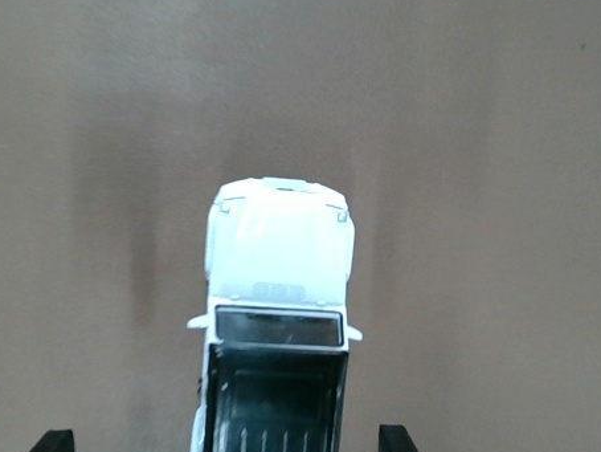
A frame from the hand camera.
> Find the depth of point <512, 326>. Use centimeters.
21.7 centimeters
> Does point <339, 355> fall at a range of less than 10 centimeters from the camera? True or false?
false
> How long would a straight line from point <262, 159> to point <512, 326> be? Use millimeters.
124 millimeters
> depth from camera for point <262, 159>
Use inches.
7.8 inches
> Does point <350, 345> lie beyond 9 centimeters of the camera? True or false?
true
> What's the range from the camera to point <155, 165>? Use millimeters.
193 millimeters
